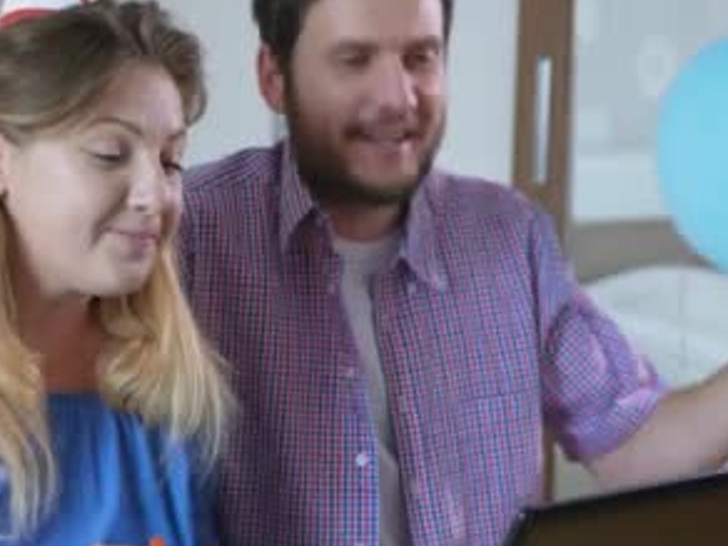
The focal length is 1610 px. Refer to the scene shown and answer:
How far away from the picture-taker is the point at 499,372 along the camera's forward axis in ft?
6.08

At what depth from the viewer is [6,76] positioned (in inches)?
54.2

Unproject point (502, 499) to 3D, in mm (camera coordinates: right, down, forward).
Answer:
(156, 257, 1839)

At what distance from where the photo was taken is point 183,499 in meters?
1.46

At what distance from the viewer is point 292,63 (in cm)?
184

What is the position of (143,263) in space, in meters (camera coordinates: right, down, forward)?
(-0.19, -0.01, 1.39)

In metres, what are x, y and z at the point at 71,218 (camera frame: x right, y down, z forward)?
(-0.25, -0.05, 1.36)

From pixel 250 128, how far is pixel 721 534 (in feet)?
5.85

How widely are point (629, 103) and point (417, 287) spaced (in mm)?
1033

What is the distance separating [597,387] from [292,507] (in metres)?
0.41

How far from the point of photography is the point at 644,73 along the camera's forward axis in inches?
108

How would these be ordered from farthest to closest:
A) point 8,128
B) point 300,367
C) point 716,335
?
point 716,335 → point 300,367 → point 8,128

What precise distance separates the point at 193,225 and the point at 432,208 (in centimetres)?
29

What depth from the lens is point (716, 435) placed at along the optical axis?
1763 mm

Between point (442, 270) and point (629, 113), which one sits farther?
point (629, 113)

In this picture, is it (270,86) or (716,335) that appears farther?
(716,335)

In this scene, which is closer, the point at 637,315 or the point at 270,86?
the point at 270,86

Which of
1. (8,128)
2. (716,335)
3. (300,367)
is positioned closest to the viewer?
(8,128)

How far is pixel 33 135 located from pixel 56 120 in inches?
1.1

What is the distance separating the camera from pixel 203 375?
1.50 meters

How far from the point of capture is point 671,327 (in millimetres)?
2738

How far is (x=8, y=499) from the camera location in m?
1.31

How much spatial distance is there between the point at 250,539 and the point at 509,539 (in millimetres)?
760
